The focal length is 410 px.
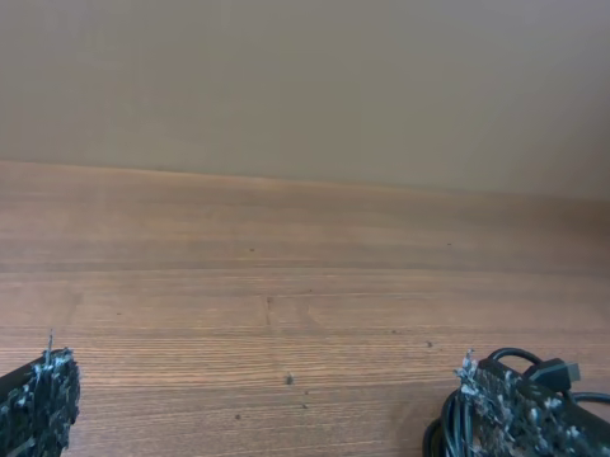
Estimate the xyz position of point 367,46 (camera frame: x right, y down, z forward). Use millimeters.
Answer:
(85, -248, 566)

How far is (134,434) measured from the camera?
9.88 inches

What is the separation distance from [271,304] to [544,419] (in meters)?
0.319

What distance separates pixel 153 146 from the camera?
22.75 inches

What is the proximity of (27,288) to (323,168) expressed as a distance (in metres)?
0.433

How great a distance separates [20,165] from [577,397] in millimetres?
675

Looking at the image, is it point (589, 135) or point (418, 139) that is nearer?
point (418, 139)

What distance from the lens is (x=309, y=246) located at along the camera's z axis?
482 millimetres

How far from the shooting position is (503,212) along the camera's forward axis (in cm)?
66.5

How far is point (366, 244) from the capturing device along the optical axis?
507 mm

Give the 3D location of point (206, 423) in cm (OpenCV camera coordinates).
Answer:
(-6.5, 12.9, 26.7)

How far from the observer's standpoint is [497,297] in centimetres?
45.7

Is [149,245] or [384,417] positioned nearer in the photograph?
[384,417]

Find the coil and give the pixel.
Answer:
(533, 368)

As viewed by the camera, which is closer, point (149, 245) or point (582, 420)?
point (582, 420)

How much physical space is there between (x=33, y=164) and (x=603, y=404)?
0.689m

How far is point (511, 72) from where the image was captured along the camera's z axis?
2.057 ft

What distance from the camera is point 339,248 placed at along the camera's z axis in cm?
49.1
